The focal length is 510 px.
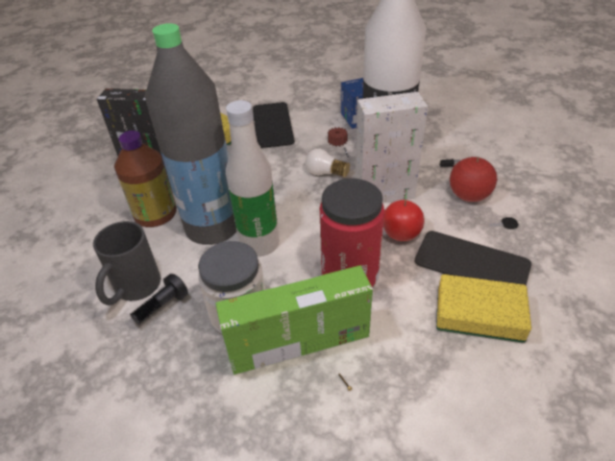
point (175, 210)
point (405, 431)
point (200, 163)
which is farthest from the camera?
point (175, 210)

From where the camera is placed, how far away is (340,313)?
588 millimetres

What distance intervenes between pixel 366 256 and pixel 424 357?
14.0 centimetres

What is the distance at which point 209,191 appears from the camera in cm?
70.1

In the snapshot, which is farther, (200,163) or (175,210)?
(175,210)

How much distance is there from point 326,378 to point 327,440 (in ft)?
0.240

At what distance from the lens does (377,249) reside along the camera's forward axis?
25.33 inches

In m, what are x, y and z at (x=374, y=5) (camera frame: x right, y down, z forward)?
(0.184, -0.622, 1.407)

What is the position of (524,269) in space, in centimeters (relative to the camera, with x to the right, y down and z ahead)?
(29.7, 5.3, 69.9)

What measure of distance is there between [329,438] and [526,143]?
0.647 m

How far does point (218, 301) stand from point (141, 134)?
0.343m

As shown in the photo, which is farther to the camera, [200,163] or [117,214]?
[117,214]

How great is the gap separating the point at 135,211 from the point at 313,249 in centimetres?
28.0

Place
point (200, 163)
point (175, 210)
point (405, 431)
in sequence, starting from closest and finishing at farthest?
point (405, 431) < point (200, 163) < point (175, 210)

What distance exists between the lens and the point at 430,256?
2.370ft

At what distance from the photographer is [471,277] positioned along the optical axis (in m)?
0.693

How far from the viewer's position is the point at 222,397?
0.591 m

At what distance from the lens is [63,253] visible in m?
0.770

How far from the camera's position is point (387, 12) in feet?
2.321

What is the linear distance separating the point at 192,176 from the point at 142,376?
26.0cm

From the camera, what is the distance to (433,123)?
978 mm

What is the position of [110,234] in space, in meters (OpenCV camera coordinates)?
(-0.264, 0.006, 0.685)

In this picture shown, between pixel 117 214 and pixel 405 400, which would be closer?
pixel 405 400
